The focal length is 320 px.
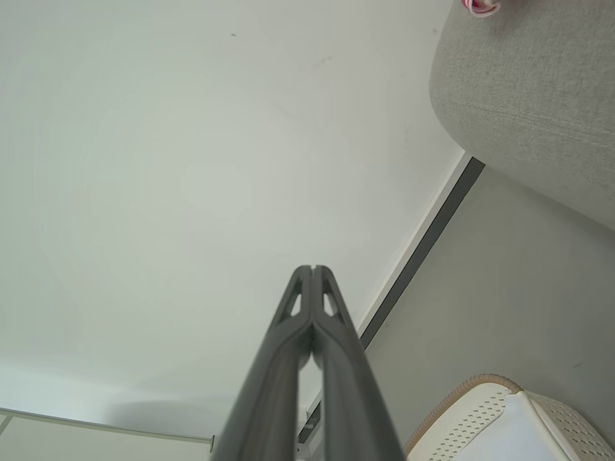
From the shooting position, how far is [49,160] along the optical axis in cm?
64.2

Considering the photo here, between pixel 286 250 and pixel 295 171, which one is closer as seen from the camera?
pixel 295 171

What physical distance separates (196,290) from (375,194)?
0.51 meters

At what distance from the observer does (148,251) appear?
29.64 inches

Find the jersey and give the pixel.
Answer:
[479, 6]

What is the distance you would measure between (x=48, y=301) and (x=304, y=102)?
2.626ft

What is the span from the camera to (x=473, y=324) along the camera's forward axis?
0.61 m

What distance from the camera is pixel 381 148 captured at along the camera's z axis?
2.248 feet

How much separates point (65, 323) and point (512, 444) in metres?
1.03

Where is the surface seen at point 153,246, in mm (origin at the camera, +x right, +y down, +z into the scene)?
(-364, 39, 748)

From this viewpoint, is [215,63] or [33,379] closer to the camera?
[215,63]

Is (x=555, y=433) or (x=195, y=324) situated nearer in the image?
(x=555, y=433)

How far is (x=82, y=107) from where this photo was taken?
0.60 m

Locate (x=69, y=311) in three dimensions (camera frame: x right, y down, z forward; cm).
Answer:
(-62.2, 21.1, 80.8)

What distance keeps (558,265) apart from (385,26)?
0.51 m

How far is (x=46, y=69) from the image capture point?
0.57m

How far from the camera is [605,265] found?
0.42m

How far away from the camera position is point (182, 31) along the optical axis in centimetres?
56.3
